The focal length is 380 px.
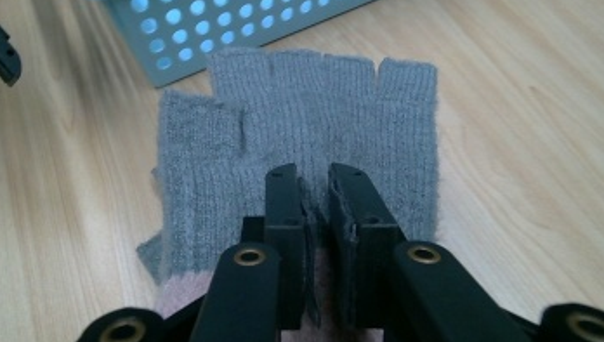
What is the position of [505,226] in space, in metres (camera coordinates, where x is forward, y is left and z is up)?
(0.220, -0.115, -0.031)

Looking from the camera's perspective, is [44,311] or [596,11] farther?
[596,11]

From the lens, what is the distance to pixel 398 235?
78mm

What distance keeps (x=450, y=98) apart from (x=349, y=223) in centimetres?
20.7

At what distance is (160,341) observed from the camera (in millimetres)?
55

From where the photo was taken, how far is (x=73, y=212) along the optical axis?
0.687 ft

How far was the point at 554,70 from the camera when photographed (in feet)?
0.899

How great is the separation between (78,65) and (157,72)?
7.0cm

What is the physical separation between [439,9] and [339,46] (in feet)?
0.294

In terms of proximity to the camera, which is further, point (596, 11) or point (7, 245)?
point (596, 11)

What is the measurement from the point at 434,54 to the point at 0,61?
0.264 m

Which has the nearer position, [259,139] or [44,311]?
[259,139]

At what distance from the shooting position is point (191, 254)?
0.113 m

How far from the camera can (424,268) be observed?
68 mm

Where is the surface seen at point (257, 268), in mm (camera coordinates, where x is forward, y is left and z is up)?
(67, 8, -17)

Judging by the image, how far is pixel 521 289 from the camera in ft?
0.671

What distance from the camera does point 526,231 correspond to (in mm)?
219

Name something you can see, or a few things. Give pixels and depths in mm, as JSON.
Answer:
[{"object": "light blue basket", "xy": [261, 13], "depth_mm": 243}]
